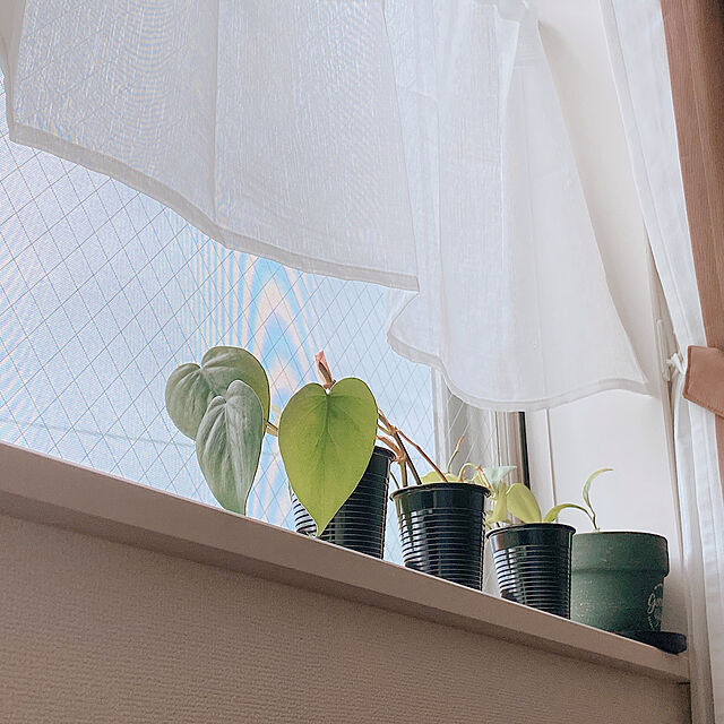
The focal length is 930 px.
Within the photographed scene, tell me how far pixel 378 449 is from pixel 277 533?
271 millimetres

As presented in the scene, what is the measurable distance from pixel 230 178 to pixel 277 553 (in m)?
0.34

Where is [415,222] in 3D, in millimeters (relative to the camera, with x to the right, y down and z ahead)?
(64, -168, 1115)

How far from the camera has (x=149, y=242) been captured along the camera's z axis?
98 cm

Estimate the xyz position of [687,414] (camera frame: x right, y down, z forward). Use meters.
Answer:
(0.47, 0.08, 1.34)

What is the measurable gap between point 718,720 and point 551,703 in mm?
306

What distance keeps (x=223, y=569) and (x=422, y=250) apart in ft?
1.73

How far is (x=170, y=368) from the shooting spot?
0.97 metres

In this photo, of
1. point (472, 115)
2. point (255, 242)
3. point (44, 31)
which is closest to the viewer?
point (44, 31)

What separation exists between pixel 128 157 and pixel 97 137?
1.2 inches

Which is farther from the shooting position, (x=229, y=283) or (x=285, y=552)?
(x=229, y=283)

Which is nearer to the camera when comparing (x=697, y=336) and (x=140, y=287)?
(x=140, y=287)

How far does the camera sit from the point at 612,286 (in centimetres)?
151

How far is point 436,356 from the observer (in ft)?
3.54

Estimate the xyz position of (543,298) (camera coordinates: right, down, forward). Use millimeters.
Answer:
(263, -93, 1348)

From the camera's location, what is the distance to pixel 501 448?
1521 millimetres

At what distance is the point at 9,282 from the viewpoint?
2.74 ft

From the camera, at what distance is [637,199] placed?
153 centimetres

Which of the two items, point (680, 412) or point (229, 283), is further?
point (680, 412)

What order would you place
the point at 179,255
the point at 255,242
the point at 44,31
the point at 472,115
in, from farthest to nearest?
the point at 472,115 → the point at 179,255 → the point at 255,242 → the point at 44,31

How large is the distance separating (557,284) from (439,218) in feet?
0.95

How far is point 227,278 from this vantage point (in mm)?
1073

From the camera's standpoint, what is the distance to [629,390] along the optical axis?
136 centimetres
